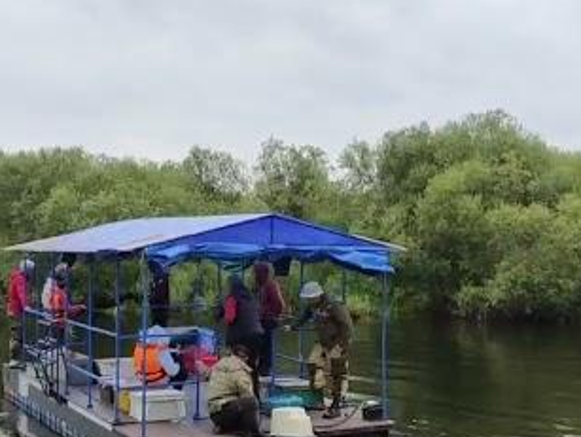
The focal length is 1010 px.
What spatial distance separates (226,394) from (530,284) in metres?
32.3

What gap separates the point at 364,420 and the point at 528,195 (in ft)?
125

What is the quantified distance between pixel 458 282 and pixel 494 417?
29598mm

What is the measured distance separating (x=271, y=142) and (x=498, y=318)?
21413 millimetres

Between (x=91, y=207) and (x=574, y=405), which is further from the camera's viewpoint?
(x=91, y=207)

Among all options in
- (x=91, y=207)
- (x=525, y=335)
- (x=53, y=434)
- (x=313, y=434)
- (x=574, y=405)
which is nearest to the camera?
(x=313, y=434)

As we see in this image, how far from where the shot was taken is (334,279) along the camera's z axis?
160 ft

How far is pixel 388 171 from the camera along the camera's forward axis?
56.6m

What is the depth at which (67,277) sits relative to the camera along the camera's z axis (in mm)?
18253

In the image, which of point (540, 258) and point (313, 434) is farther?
point (540, 258)

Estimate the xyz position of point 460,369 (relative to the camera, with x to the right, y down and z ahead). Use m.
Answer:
(4.59, 4.10, 27.46)

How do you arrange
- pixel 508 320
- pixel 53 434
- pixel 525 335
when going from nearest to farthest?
pixel 53 434, pixel 525 335, pixel 508 320

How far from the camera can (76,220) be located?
2134 inches

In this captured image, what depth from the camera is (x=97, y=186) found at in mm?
59173

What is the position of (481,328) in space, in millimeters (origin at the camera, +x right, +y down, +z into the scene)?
(7780, 4488, 41576)

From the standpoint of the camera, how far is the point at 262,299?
15.9 m

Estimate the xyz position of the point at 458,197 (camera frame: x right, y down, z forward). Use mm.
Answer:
(8113, -988, 49488)

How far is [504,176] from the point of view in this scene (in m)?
50.9

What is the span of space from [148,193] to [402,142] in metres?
14.2

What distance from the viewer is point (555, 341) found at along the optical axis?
35.6 m

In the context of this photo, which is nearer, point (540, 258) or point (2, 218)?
point (540, 258)

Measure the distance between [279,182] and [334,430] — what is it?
46163 millimetres

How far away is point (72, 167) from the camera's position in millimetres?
61851
